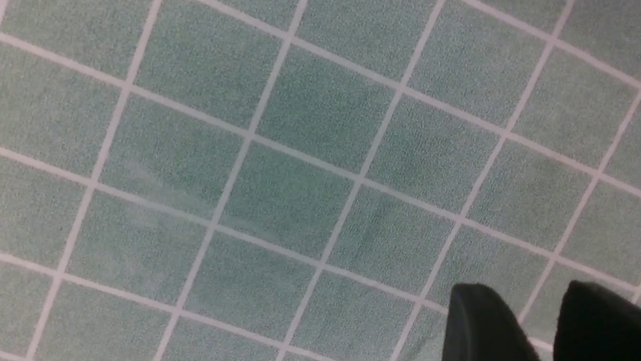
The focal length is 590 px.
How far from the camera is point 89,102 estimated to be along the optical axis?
0.226m

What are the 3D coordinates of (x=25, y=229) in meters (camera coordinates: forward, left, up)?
(0.234, 0.118, -0.020)

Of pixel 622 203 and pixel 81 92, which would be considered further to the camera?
pixel 622 203

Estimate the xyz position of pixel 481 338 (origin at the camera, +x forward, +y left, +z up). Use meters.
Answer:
(0.095, -0.026, -0.025)

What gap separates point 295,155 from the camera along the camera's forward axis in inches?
9.59

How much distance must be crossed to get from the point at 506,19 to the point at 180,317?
0.184 meters

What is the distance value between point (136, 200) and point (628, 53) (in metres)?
0.214

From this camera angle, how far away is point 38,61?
0.721 ft

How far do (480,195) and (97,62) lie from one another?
0.549 feet

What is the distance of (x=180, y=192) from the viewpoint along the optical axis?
24.0cm

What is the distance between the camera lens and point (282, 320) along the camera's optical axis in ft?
0.853

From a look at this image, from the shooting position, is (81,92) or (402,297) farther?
(402,297)

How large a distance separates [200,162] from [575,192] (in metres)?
0.165

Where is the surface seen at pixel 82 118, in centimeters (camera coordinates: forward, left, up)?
(22.7, 9.2, 2.4)

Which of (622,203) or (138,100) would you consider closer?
(138,100)

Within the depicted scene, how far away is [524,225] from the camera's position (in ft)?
0.878

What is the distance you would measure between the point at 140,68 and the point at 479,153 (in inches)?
5.66

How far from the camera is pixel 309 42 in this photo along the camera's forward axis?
0.233 metres

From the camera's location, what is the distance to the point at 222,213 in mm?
245

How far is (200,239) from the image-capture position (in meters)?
0.246

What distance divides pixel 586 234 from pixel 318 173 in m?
0.127
